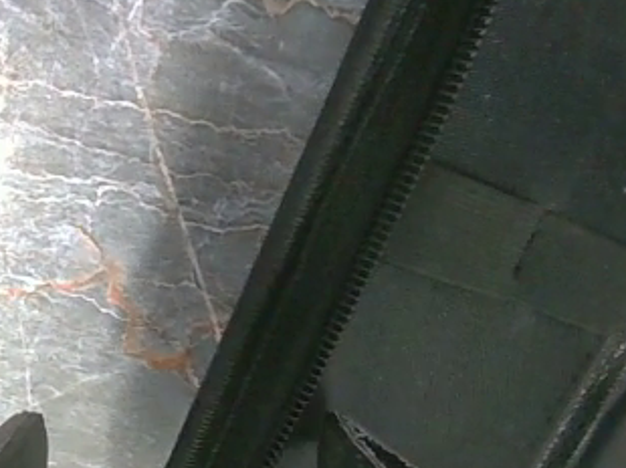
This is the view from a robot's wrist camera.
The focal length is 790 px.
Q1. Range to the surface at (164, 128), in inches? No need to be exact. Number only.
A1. 7

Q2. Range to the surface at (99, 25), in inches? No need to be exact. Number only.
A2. 7

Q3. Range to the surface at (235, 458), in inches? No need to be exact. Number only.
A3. 5

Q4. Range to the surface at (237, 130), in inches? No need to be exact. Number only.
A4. 7

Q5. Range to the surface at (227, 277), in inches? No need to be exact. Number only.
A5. 7

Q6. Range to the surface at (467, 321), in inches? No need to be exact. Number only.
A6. 7

